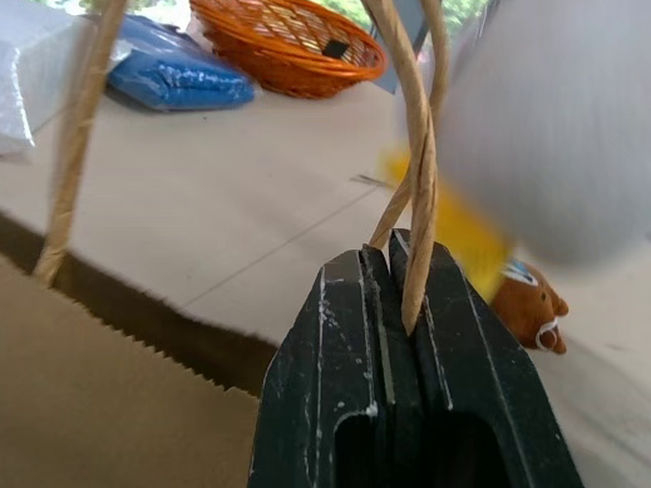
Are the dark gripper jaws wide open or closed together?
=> The jaws are closed together, or very nearly so.
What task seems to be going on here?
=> Holding a paper bag by its handle
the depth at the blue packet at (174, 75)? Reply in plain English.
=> Looks like 46.1 centimeters.
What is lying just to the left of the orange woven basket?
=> A shiny blue packet
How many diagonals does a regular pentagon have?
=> A regular pentagon has five diagonals.
